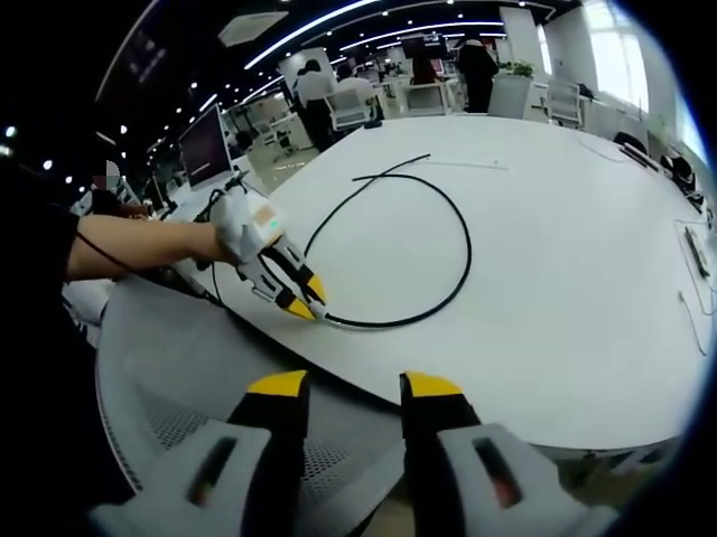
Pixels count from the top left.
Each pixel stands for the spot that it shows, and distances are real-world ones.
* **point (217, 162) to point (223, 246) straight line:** 55 centimetres
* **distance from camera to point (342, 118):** 267 centimetres
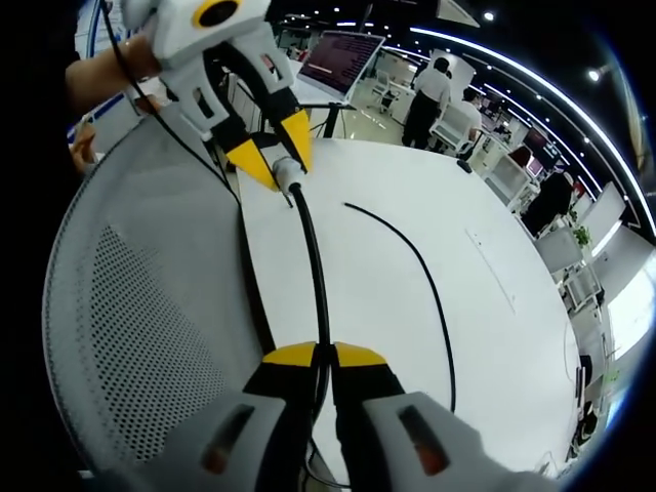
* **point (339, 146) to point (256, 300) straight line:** 55 centimetres
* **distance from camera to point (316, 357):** 9 centimetres
